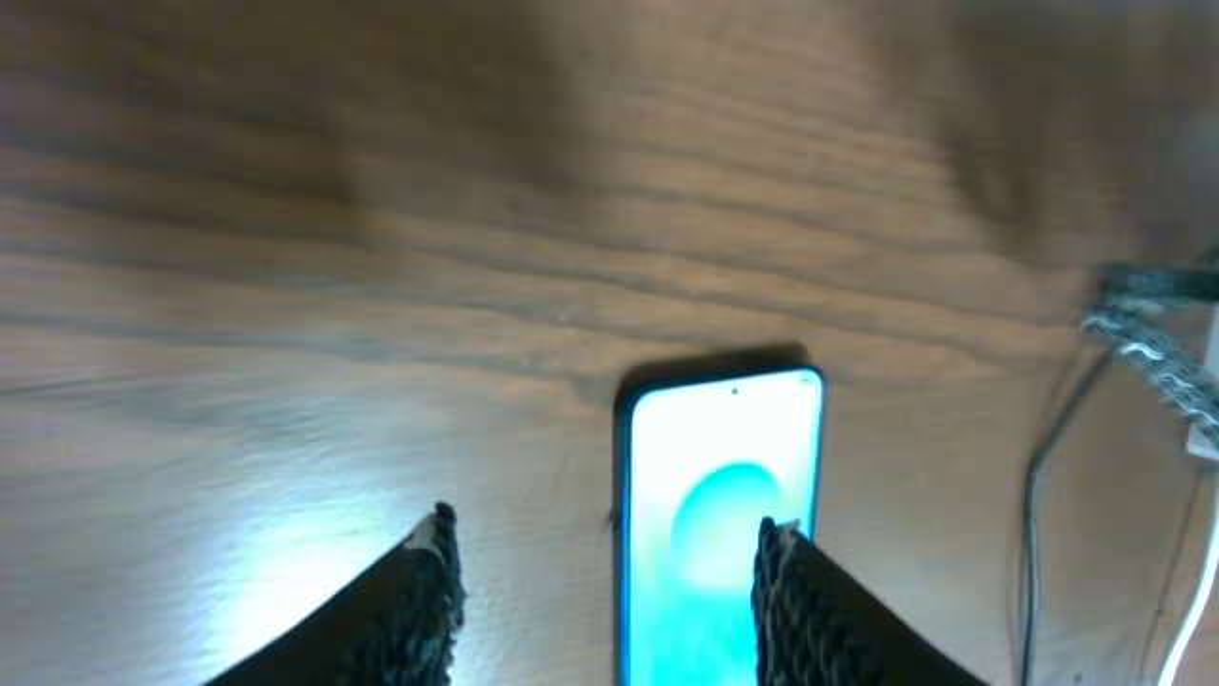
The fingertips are 7.7 cm off the table.
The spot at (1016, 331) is 0.0 cm above the table.
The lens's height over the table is 15.4 cm.
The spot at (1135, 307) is 6.9 cm above the table.
